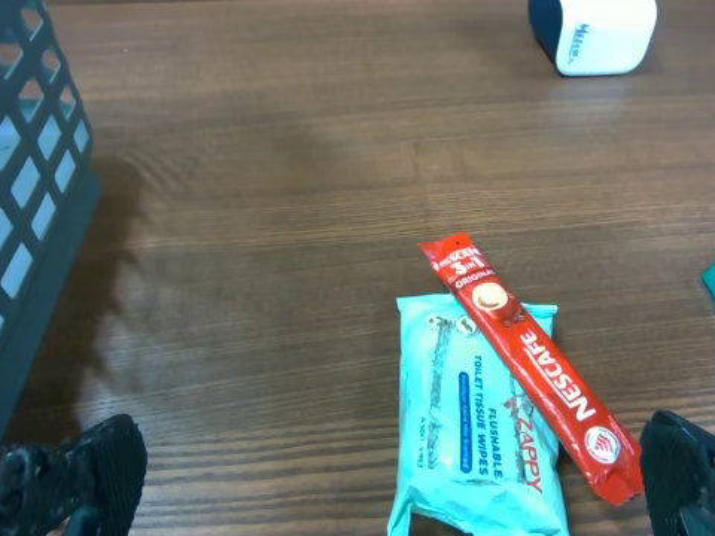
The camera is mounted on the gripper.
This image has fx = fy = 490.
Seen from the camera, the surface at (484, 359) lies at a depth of 0.22 metres.
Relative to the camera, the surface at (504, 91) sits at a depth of 0.42 metres.
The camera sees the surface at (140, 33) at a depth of 0.50 metres.
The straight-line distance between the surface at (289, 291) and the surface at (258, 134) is 0.16 metres.
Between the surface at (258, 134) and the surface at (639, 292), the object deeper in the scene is the surface at (258, 134).
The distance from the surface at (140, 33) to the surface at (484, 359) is 0.48 metres.
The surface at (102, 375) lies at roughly 0.26 metres from the camera.
